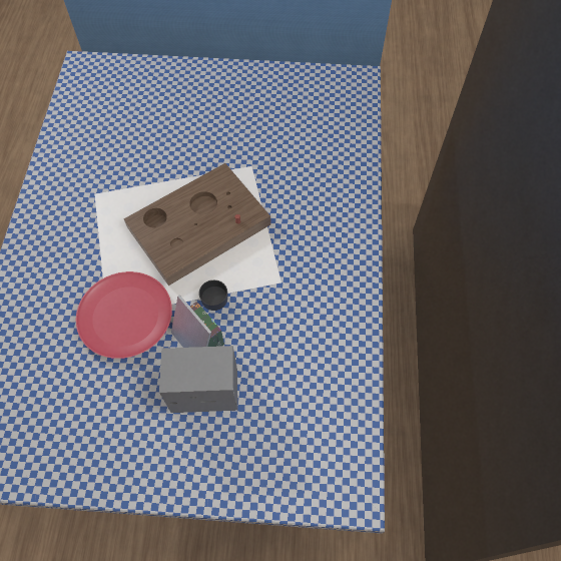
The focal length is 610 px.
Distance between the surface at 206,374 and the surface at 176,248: 10.6 inches
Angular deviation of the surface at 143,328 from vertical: 90°
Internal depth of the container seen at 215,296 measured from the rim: 0.7 inches
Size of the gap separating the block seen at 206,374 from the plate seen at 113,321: 2.0 inches
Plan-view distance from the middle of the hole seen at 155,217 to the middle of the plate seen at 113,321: 7.1 inches
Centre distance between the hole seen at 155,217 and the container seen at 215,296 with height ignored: 7.1 inches
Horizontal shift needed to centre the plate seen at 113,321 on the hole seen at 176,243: 5.7 inches
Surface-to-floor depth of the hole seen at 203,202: 0.5 inches
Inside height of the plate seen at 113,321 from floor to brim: 0.4 inches
